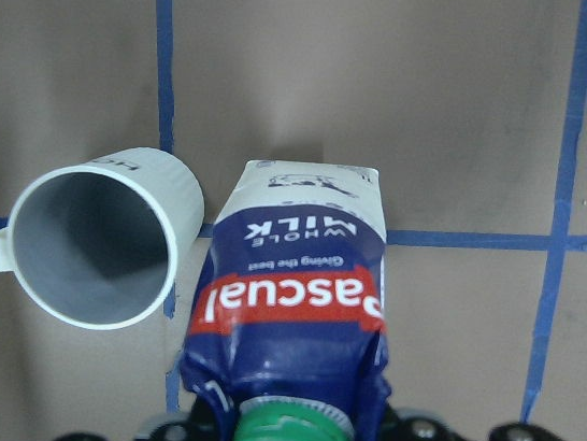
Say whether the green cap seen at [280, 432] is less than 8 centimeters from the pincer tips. yes
